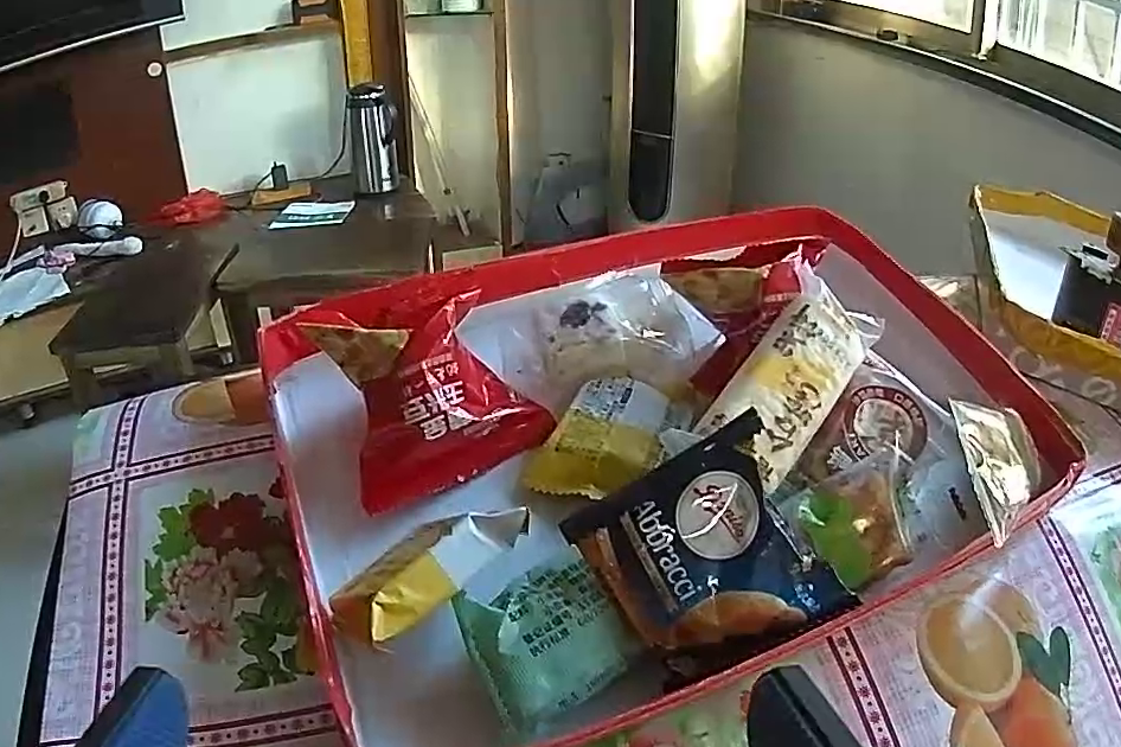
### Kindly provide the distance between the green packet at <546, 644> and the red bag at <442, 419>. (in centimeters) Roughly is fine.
9 cm

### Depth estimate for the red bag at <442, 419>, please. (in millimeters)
248 mm

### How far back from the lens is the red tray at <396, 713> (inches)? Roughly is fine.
8 in

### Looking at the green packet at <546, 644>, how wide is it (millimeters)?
42 mm

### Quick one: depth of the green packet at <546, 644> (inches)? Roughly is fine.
8 in

